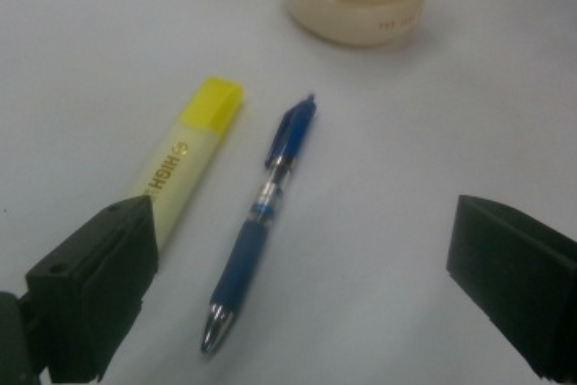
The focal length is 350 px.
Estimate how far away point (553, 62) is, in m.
0.265
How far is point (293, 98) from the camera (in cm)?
21.6
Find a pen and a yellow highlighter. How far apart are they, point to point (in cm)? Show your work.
Pen: at (239, 272), depth ≈ 14.3 cm
Yellow highlighter: at (171, 173), depth ≈ 15.9 cm
Gap in the image plane ≈ 5.2 cm
Depth gap = 15.9 - 14.3 = 1.6 cm
Total distance = √(gap in the image plane² + depth gap²) = √(5.2² + 1.6²) = 5.4 cm
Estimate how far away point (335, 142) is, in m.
0.199
